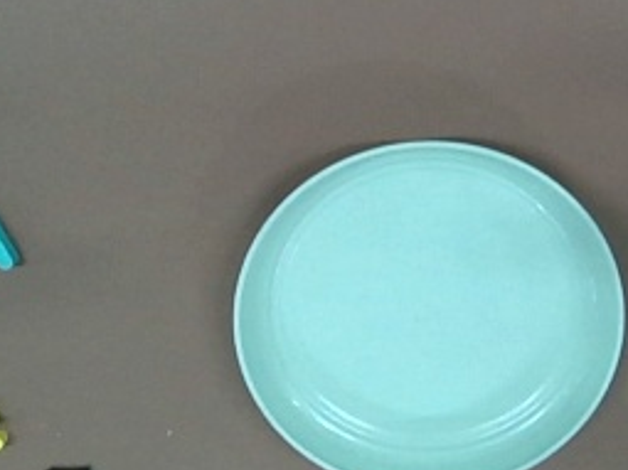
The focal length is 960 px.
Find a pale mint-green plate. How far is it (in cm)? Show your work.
Position in the image: (427, 306)
Edges: (235, 317), (621, 317)
Size in the image = 621 - 235 = 386 px
True size ≈ 19.7 cm
Distance = focal length × true size / size in the image = 960 × 19.7 / 386 = 49.0 cm
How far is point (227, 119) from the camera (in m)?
0.473
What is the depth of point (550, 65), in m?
0.470
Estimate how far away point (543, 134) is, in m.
0.480
